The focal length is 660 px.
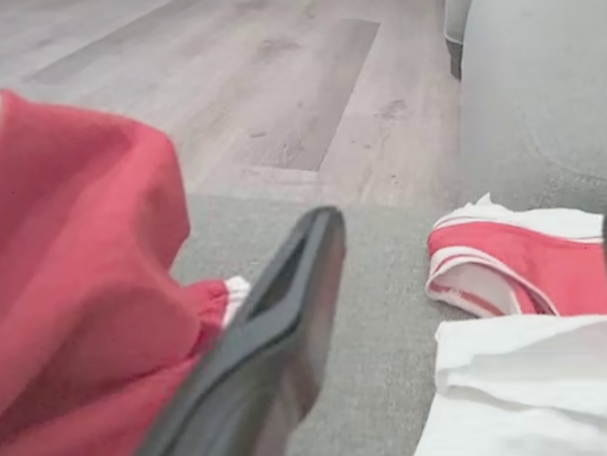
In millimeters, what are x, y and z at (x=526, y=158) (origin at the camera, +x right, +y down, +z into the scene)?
(203, -62, 580)

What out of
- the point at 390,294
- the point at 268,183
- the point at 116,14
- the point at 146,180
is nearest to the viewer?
the point at 146,180

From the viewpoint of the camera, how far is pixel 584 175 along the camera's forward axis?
52.8cm

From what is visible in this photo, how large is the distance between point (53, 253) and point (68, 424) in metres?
0.05

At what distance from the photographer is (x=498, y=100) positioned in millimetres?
732

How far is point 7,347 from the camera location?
7.30 inches

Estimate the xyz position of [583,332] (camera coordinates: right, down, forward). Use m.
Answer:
(0.098, 0.038, 0.222)

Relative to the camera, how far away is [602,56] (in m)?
0.73

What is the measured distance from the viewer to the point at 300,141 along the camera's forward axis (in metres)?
1.36

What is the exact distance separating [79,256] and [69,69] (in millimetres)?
1615

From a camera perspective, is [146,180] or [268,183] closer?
[146,180]

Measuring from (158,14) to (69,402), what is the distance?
213.1 centimetres

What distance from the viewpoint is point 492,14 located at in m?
1.07

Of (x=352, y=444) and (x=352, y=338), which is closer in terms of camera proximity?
(x=352, y=444)

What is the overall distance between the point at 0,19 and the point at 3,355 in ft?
6.94

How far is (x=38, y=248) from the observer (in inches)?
8.00

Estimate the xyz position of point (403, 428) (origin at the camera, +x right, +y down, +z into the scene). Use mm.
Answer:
(35, 70, 235)

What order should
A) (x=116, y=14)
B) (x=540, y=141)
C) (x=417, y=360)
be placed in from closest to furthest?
(x=417, y=360) < (x=540, y=141) < (x=116, y=14)

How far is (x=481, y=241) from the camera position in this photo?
32.0 centimetres

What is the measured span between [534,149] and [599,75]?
17.8 centimetres

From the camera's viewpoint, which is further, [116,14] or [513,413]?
[116,14]

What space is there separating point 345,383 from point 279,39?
5.990 feet

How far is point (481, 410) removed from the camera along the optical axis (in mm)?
219
